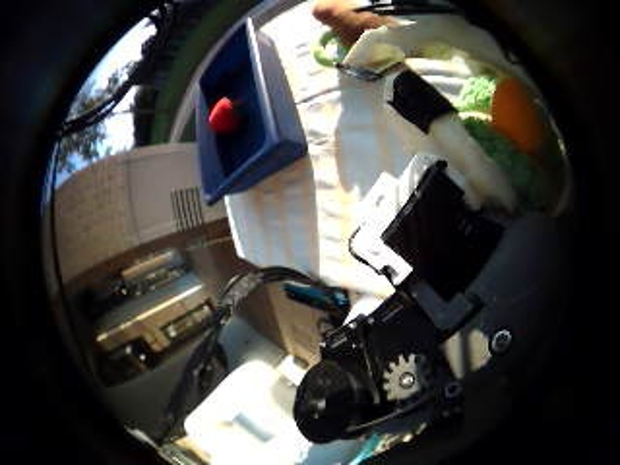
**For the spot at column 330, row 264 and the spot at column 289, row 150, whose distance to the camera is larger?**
The spot at column 330, row 264

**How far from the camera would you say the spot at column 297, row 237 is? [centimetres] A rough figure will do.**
Roughly 28 cm

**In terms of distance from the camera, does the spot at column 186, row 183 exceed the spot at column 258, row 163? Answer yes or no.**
Yes

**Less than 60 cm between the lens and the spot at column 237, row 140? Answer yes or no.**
Yes

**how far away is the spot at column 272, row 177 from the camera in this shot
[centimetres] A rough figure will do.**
Roughly 28 cm

